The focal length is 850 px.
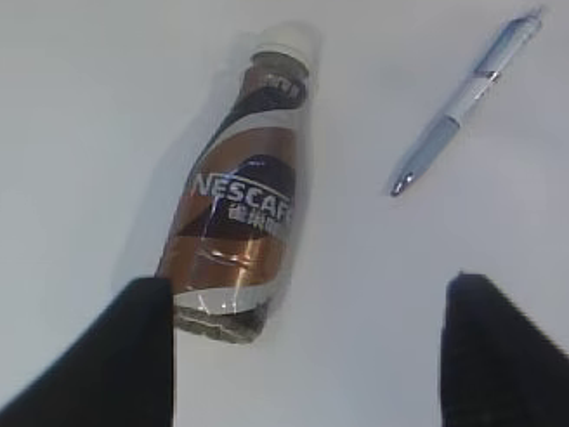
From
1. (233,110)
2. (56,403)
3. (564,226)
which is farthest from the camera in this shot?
(564,226)

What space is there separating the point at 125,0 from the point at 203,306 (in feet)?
0.648

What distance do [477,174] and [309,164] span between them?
0.094 m

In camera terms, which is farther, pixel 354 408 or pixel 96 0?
pixel 96 0

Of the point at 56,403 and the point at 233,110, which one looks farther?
the point at 233,110

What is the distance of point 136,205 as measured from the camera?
46.5cm

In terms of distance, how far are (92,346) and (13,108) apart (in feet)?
1.321

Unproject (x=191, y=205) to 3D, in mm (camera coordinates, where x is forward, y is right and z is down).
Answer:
(415, -45, -4)

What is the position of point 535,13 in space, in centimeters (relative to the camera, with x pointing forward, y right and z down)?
(49.8, 14.9, -11.9)

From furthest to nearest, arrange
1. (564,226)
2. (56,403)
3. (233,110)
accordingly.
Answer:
1. (564,226)
2. (233,110)
3. (56,403)

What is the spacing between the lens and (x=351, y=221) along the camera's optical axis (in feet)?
1.534

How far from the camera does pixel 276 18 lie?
1.610 ft

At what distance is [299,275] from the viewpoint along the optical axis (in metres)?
0.461

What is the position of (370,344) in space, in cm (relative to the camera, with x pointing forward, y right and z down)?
(45.5, 4.5, 6.7)

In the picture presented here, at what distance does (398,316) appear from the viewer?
459mm

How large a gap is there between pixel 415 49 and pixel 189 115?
5.39 inches

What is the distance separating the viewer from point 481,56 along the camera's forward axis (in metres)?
0.491

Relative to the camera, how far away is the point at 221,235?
404 mm

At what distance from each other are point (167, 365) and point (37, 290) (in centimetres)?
35.8

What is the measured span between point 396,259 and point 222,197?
0.110 meters

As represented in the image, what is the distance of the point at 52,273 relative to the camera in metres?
0.456

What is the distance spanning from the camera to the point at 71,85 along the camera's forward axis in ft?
1.565
